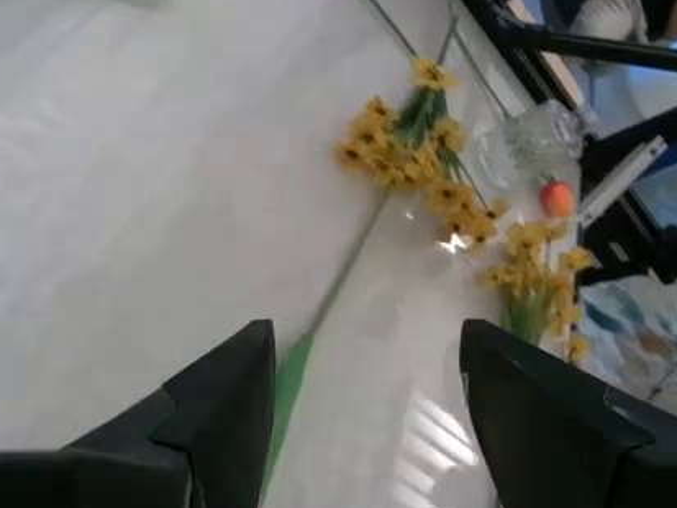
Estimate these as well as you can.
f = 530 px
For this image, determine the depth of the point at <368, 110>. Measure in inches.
17.5 inches
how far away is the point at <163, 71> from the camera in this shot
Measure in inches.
12.9 inches
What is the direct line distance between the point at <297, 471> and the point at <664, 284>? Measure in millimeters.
802 millimeters
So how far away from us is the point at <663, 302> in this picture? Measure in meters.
2.426 meters
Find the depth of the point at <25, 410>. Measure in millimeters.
224 millimeters
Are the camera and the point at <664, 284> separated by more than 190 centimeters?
Nope
